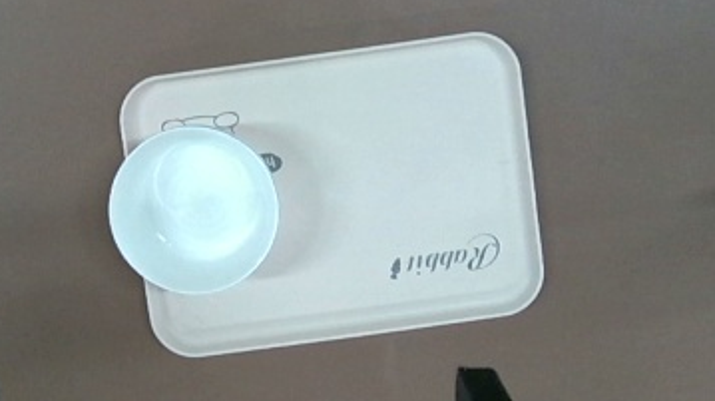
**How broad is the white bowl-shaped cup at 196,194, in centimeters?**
11.8

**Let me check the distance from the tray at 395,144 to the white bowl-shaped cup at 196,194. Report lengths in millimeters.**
156

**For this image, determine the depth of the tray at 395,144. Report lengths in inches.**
23.4

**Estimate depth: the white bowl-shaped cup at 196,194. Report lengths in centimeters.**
58.1

